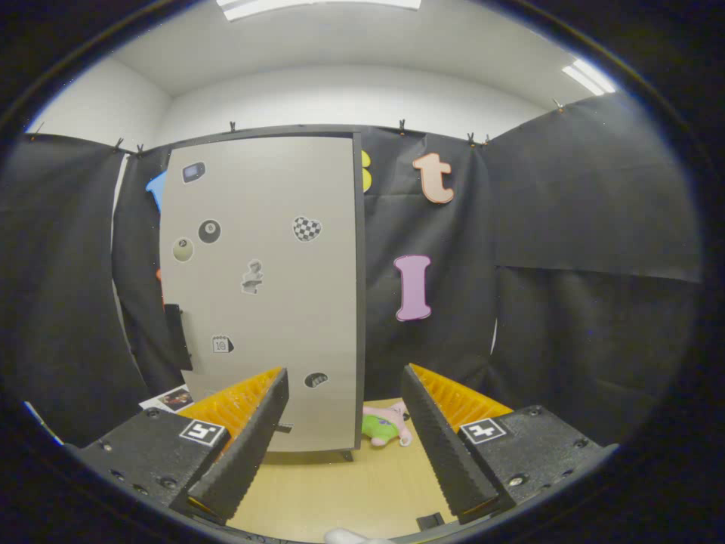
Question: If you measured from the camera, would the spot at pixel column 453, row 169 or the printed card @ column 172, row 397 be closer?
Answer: the printed card @ column 172, row 397

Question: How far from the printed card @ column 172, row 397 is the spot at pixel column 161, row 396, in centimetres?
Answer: roughly 4.9 cm

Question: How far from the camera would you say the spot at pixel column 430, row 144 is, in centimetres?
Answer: roughly 108.5 cm

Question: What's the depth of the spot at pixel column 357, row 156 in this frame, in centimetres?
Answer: roughly 43.1 cm

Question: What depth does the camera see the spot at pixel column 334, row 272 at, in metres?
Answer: roughly 0.419 m

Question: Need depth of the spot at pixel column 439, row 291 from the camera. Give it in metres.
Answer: roughly 1.091 m

